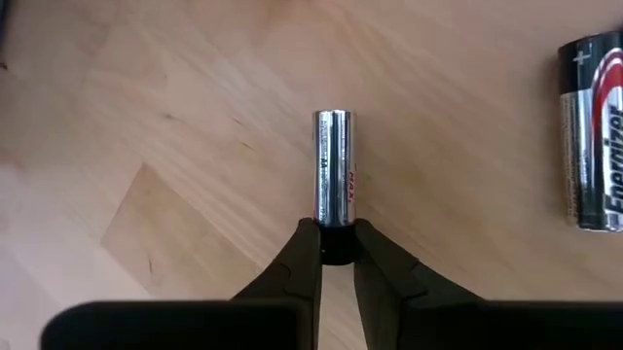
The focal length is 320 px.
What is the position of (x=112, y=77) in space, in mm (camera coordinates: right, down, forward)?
(-75, -38, 116)

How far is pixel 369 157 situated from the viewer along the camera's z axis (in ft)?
0.31

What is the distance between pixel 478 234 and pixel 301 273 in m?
0.05

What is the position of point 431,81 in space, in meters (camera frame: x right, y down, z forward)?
(0.033, -0.027, 0.088)

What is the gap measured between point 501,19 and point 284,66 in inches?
2.40

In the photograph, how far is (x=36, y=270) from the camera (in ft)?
0.45

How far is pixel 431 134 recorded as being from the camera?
89 millimetres

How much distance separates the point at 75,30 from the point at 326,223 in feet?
0.39

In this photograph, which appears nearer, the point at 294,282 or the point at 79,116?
the point at 294,282

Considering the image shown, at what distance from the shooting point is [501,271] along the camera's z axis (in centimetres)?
8.8

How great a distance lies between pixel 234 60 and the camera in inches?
4.04

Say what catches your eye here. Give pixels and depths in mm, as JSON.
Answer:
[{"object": "thin silvery battery", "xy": [336, 165], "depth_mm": 92}]

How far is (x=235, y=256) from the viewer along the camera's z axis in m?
0.11

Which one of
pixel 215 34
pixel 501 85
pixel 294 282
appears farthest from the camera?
pixel 215 34

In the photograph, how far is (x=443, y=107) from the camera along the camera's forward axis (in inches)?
3.44

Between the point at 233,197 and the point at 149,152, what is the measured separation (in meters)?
0.04

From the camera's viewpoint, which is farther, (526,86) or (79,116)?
(79,116)

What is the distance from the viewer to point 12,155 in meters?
0.14
